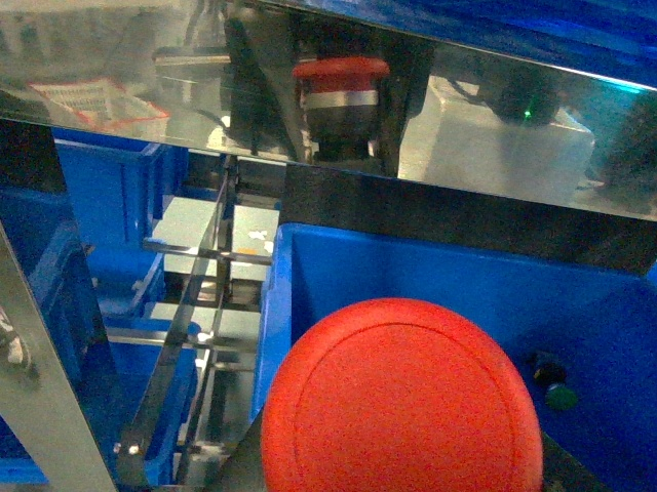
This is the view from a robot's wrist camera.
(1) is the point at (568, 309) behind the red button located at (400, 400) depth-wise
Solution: yes
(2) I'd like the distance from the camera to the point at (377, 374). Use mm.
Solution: 65 millimeters
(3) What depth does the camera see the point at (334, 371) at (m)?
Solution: 0.065 meters
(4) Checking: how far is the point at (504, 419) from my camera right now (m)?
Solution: 0.063 meters
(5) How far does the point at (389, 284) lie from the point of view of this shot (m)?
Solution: 0.490 meters
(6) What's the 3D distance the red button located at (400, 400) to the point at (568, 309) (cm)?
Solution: 55.5 centimeters
